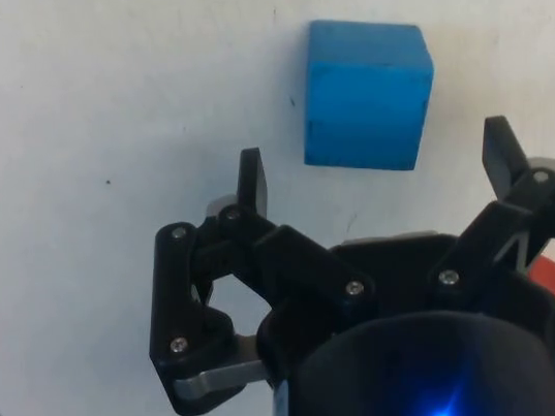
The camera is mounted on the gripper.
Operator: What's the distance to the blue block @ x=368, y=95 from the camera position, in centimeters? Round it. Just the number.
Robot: 26
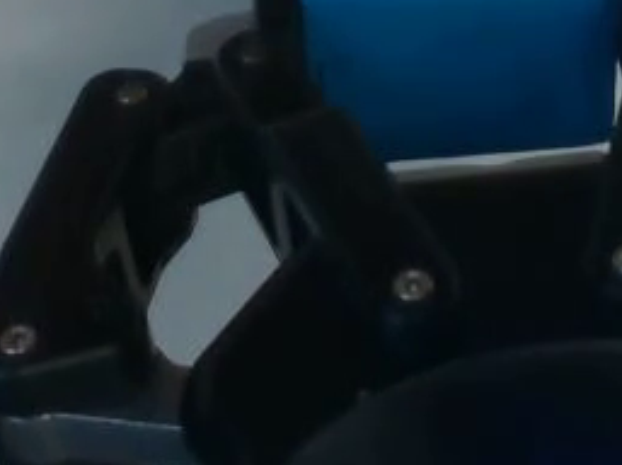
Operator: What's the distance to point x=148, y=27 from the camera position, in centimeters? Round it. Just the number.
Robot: 35
